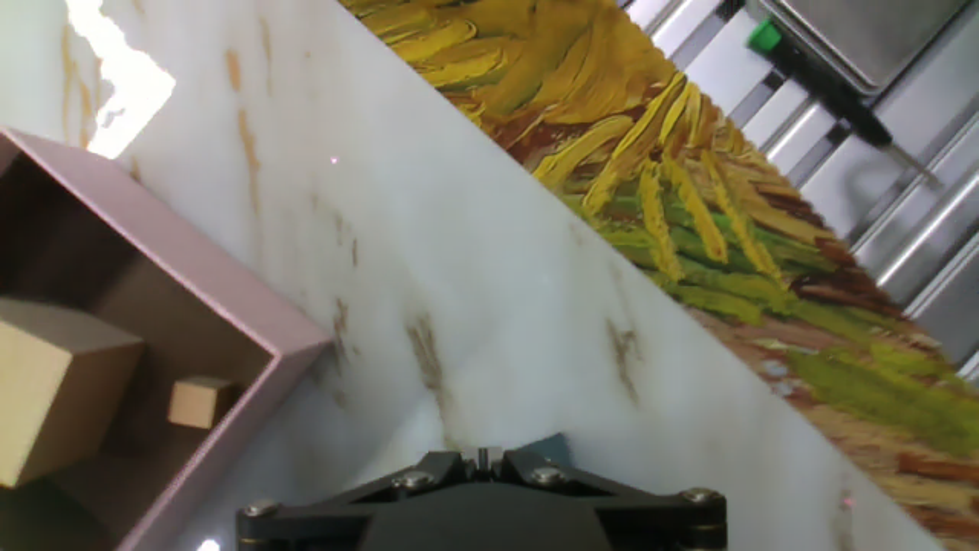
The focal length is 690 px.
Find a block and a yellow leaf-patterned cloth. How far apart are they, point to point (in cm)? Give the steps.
Block: pixel (54, 383), depth ≈ 28.0 cm
Yellow leaf-patterned cloth: pixel (643, 170), depth ≈ 33.2 cm
Difference in the image plane ≈ 26.6 cm
Depth difference = 33.2 - 28.0 = 5.2 cm
Total distance = √(difference in the image plane² + depth difference²) = √(26.6² + 5.2²) = 27.1 cm
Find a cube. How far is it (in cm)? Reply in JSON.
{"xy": [198, 401], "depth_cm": 31.6}
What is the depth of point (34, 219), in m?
0.327
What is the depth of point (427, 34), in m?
0.333
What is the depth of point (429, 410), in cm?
33.7
